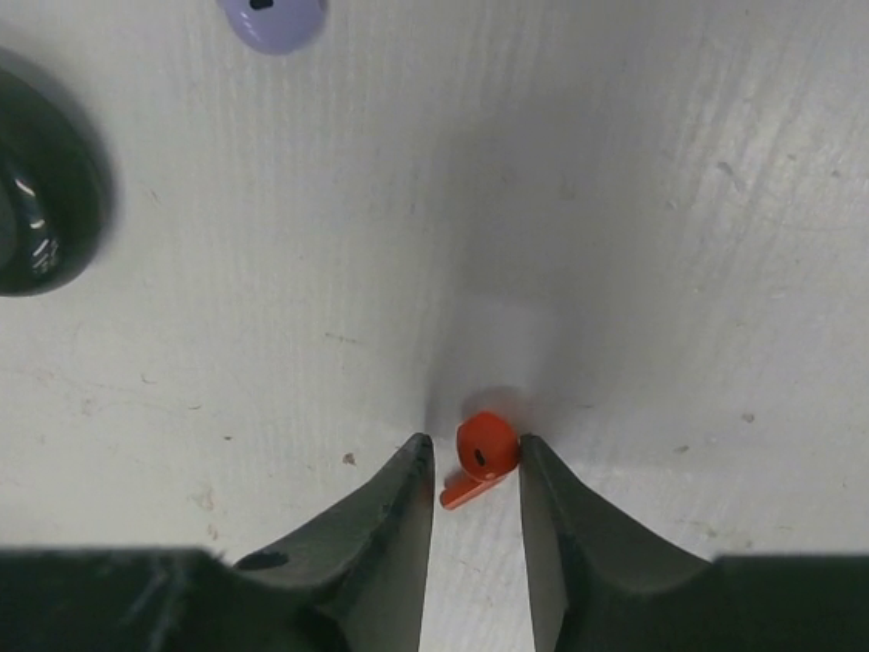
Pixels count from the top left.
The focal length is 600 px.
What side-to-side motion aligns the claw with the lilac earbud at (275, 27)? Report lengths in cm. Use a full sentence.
The lateral move that lines the hand up with the lilac earbud at (275, 27) is 3.5 cm left.
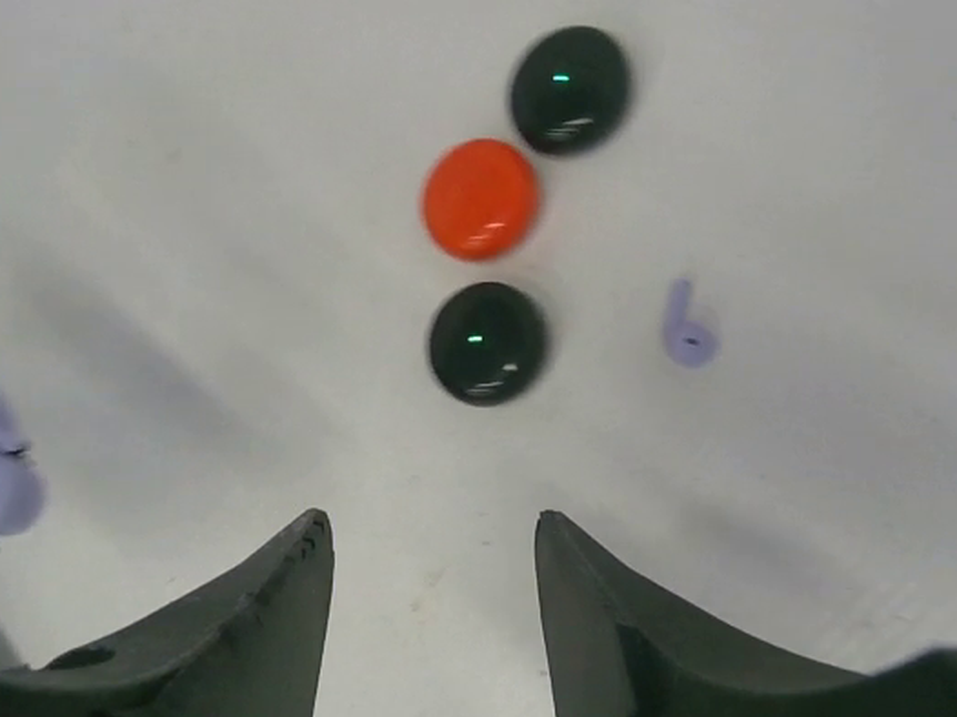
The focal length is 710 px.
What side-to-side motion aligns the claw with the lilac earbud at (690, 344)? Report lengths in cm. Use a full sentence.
The lateral move that lines the hand up with the lilac earbud at (690, 344) is 9.1 cm right.
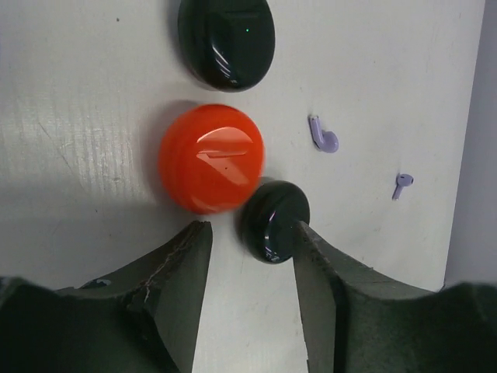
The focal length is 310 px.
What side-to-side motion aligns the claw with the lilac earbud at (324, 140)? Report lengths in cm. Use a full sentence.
The lateral move that lines the hand up with the lilac earbud at (324, 140) is 5.2 cm right.
